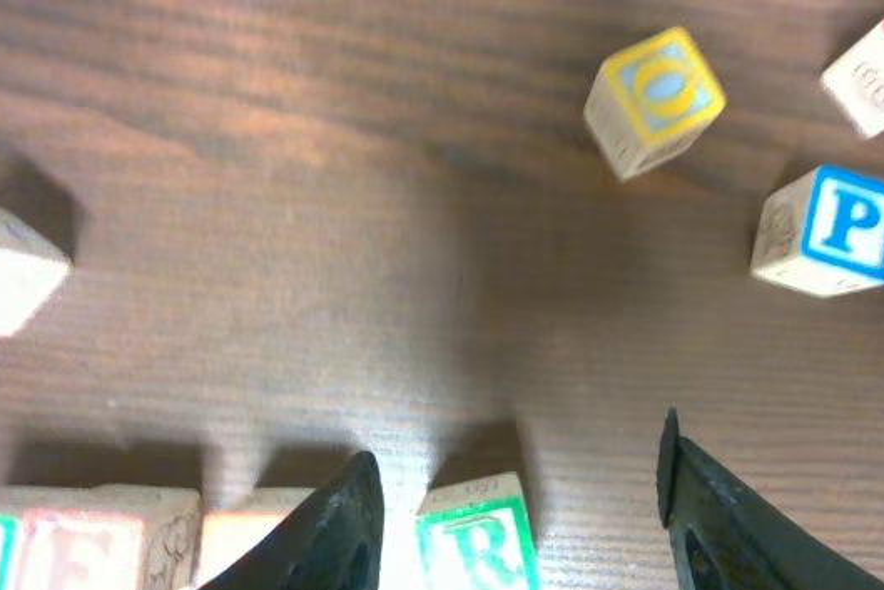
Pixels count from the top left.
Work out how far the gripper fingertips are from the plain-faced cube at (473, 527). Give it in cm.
5.5 cm away.

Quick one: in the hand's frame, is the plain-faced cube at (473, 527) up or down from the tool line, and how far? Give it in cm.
It's 4.3 cm down.

